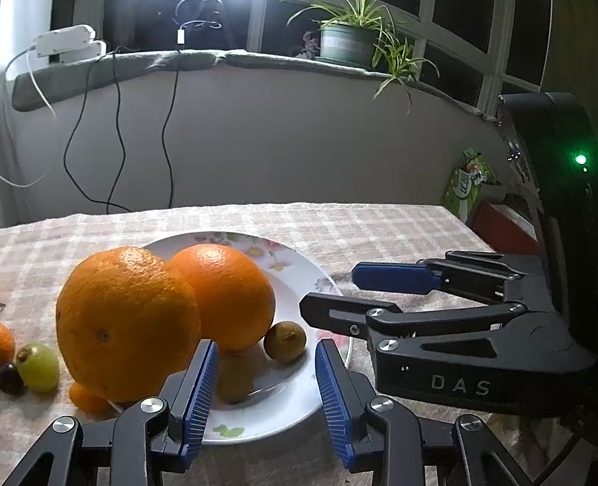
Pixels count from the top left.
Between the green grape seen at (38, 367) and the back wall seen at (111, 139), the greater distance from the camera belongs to the back wall.
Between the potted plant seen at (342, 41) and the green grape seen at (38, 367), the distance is 769 millimeters.
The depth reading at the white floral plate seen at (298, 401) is 149 millimeters.
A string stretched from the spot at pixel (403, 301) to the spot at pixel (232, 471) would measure 207 millimeters.
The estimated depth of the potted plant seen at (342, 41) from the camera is 595 millimeters.
